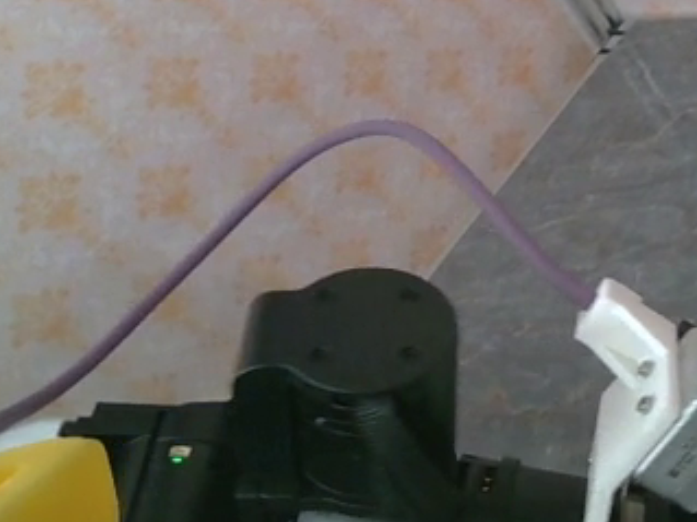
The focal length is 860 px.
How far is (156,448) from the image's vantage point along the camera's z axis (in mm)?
316

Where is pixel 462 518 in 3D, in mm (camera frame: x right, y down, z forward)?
(39, 85, 294)

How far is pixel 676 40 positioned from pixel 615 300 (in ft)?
2.015

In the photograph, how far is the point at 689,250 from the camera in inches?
24.04

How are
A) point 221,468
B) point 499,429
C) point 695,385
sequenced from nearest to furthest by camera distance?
point 695,385, point 221,468, point 499,429

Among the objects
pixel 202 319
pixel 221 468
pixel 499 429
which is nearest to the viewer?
pixel 221 468

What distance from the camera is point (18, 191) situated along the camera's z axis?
0.726 m

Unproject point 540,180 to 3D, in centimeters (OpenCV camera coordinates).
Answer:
(18.4, -7.7, 79.9)

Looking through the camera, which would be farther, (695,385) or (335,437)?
(335,437)

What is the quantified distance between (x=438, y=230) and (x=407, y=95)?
0.492 ft

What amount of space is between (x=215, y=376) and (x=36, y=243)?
0.203 m

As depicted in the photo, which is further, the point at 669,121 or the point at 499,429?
the point at 669,121

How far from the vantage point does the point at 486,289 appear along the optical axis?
29.55 inches

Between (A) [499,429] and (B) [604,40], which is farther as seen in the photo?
(B) [604,40]

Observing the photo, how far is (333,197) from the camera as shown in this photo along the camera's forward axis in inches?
33.63

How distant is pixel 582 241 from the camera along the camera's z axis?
0.700 meters

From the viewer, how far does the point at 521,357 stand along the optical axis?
26.10 inches

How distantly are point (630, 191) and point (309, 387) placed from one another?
20.07 inches

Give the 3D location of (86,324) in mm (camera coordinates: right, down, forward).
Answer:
(-220, 51, 772)

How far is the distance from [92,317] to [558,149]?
0.449 meters

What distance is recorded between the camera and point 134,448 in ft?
1.041

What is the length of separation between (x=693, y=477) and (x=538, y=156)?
23.88 inches

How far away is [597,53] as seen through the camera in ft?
3.138
